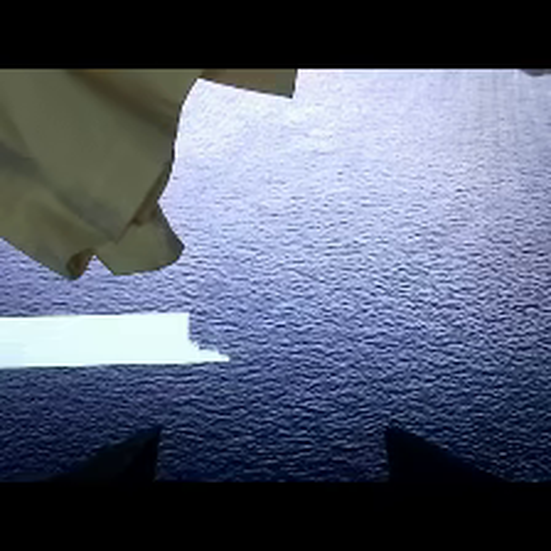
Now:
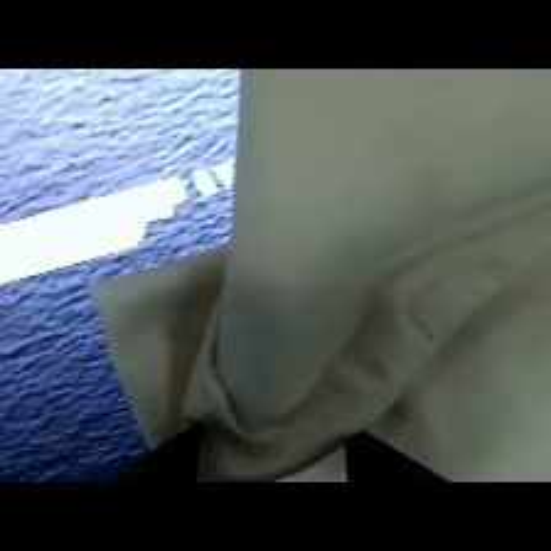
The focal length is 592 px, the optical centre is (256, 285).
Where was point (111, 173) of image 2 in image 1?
[191, 278]
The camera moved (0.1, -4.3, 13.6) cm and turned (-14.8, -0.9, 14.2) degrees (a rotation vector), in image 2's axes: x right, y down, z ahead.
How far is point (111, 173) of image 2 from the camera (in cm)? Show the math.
Match in image 1: (191, 278)
Lens distortion: small
Without the rotation = (191, 278) rotated by (14.8, 0.9, -14.2) degrees = (179, 139)
Disparity in x = 179 - 111 = 68 px
Pixels from centre = 179 - 256 = -77 px
Depth = (focal length × move right - pixels from centre × move ahead) / disparity = (592 × 0.1 - (-77) × 13.6) / 68 = (59.2 - (-1047.2)) / 68 = 1106.4 / 68 = 16.3 cm
